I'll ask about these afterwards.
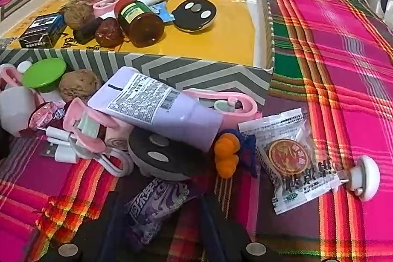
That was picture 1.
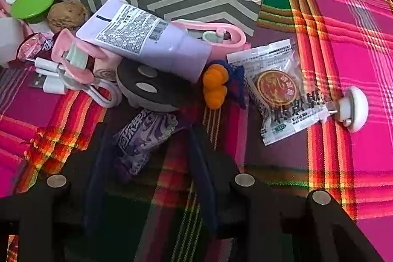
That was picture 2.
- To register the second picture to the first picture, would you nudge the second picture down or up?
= down
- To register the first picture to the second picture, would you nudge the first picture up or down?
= up
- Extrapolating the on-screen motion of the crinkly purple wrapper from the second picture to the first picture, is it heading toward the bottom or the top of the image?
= the bottom
